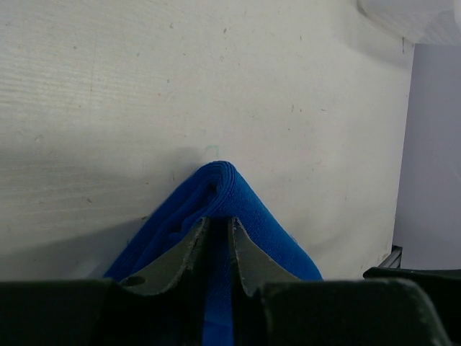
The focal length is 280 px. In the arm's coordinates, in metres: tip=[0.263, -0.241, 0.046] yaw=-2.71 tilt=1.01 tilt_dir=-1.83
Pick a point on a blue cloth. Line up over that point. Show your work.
Blue cloth: pixel (217, 191)
Going straight down, the gripper lands at: (210, 218)
Gap right in the picture: about 0.011 m
Gap up in the picture: about 0.012 m
Picture right, in the arm's axes = (cos(yaw), sin(yaw)) = (cos(-2.71), sin(-2.71)) = (-0.908, -0.418)
Picture up, in the arm's axes = (-sin(yaw), cos(yaw)) = (0.418, -0.908)
Move = gap right * picture right + gap up * picture up = 0.011 * (-0.908, -0.418) + 0.012 * (0.418, -0.908) = (-0.005, -0.015) m
Goal = tip + move = (0.263, -0.241) + (-0.005, -0.015) = (0.258, -0.256) m
Distance to move = sqrt((-0.005)^2 + (-0.015)^2) = 0.016 m
Already lined up (within 0.02 m)? 0.016 < 0.02, so yes
